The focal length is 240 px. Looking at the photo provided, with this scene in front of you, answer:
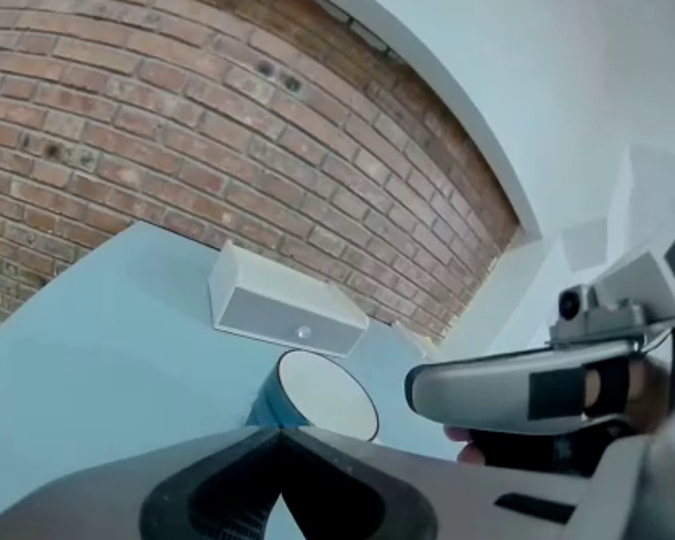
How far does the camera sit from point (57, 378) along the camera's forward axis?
0.287 feet

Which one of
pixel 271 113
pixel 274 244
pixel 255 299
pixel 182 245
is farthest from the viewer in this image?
pixel 274 244

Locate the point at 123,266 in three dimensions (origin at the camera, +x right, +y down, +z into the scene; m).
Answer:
(-0.294, -0.016, 0.258)

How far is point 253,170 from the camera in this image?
0.53 metres

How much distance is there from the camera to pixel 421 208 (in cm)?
78.2

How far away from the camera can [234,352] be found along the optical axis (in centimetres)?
25.1

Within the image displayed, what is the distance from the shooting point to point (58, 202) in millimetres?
332

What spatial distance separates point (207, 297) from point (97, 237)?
15.37 inches

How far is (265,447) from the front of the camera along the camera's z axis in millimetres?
76

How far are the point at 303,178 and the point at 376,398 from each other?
508 mm

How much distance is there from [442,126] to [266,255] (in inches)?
25.65

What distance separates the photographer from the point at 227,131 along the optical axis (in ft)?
1.58

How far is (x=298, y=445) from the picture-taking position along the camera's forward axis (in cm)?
7.8

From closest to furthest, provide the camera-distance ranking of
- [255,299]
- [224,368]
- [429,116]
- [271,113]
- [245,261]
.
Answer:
[224,368] < [255,299] < [245,261] < [271,113] < [429,116]

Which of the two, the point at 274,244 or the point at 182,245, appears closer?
the point at 182,245

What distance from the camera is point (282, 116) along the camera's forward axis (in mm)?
523

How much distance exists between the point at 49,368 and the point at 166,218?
47.0 centimetres

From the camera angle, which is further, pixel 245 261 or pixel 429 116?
pixel 429 116

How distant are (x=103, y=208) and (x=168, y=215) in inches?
6.22

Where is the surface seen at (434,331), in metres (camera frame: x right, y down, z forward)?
(0.428, 0.254, 1.052)

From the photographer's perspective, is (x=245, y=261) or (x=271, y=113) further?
(x=271, y=113)

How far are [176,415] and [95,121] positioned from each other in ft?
2.04

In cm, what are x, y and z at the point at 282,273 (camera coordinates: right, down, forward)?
(-8.7, 0.4, 38.9)
